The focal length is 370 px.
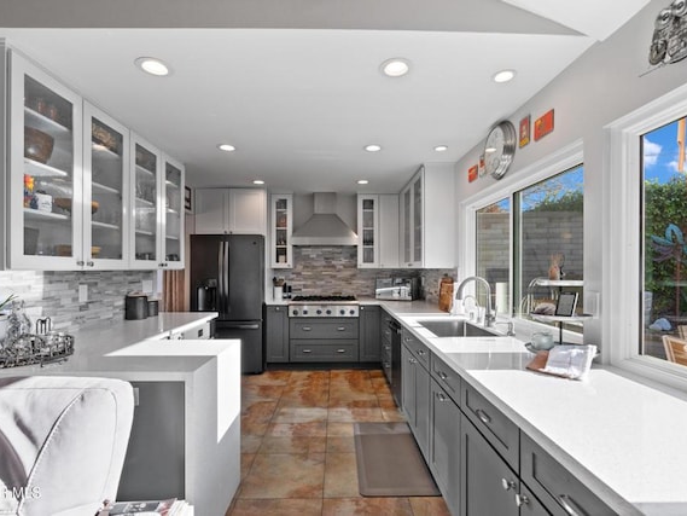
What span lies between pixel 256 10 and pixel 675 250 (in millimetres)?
1888

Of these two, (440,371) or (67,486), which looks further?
(440,371)

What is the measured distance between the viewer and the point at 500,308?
2.91 m

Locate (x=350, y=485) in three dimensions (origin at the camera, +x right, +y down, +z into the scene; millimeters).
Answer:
(43, 1373, 2240)

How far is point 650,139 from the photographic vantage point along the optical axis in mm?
1493

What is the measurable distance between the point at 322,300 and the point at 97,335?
288cm

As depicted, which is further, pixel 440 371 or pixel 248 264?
pixel 248 264

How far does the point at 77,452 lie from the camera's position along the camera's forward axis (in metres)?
1.07

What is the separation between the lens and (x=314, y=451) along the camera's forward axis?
2.62 metres

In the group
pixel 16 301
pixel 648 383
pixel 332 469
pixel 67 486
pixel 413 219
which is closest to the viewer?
pixel 67 486

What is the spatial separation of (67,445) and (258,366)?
3444 mm

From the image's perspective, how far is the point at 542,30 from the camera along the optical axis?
1571 millimetres

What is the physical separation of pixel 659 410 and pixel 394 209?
4101mm

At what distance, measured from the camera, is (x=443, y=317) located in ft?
10.1

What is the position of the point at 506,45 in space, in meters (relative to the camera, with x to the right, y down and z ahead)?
(0.72, -0.93, 1.63)

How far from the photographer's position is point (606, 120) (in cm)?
157

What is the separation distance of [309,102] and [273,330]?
3.13 m

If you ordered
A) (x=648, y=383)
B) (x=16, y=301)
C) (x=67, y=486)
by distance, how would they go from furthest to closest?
(x=16, y=301), (x=648, y=383), (x=67, y=486)

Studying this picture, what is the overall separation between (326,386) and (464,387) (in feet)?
8.61

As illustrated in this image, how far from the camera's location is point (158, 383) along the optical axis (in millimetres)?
1539

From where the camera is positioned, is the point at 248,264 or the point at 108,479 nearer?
the point at 108,479

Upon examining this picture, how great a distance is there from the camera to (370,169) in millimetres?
3814

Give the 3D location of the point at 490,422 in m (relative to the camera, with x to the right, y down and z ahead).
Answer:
(0.54, 0.60, 1.36)
